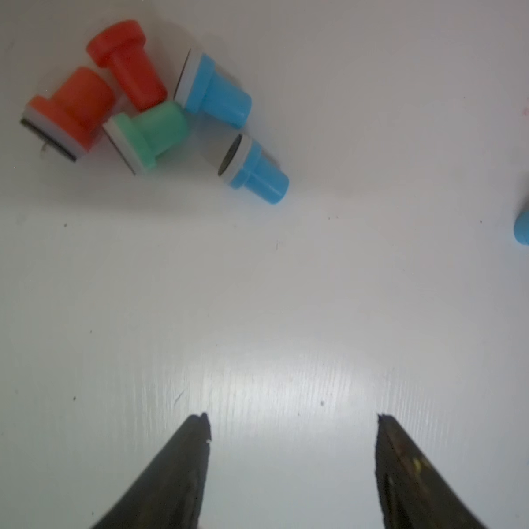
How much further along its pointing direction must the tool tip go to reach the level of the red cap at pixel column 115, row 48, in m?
0.095 metres
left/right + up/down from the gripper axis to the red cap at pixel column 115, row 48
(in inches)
left by 3.1 inches, then up by 4.3 inches
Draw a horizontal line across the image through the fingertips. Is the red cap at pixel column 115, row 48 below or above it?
above
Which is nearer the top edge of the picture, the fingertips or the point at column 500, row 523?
the fingertips
